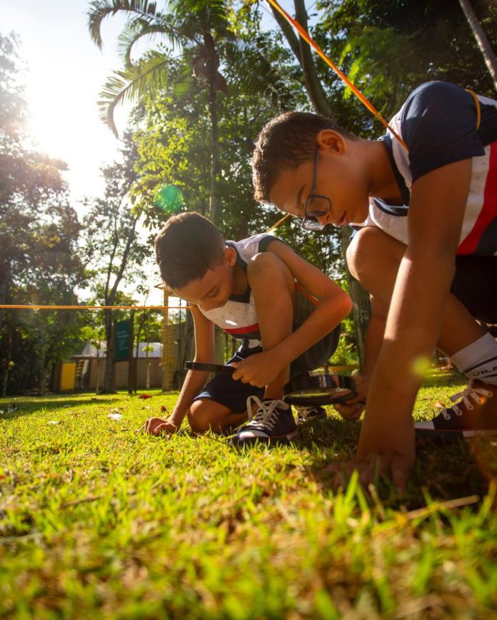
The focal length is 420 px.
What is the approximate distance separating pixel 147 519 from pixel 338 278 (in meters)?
18.4

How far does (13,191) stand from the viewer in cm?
1762

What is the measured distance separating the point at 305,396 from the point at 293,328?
860mm

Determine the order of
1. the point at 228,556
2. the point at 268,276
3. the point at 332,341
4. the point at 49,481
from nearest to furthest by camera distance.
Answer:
the point at 228,556 → the point at 49,481 → the point at 268,276 → the point at 332,341

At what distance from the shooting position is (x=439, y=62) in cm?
1001

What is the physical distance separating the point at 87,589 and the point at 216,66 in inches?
485

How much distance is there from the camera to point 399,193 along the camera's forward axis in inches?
78.2

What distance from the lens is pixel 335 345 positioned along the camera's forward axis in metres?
3.22

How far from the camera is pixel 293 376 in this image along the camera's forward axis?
2.82 metres

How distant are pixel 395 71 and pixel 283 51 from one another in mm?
4479

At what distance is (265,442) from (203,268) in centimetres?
110

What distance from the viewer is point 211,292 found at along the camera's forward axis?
8.53 feet

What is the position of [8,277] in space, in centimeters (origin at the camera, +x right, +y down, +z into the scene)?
(-1075, -145, 1878)

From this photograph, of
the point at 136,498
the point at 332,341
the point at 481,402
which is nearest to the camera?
the point at 136,498

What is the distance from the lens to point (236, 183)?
14.4 metres

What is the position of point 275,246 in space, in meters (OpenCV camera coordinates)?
(0.18, -0.42, 2.77)

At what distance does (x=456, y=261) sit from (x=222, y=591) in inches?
77.4

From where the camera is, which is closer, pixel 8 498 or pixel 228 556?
pixel 228 556

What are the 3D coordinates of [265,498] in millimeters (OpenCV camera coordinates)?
(47, 503, 1122)

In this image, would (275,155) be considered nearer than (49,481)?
No

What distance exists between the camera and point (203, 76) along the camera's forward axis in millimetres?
11023

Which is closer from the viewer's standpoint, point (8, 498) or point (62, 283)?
point (8, 498)

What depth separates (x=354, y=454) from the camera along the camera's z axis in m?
1.54
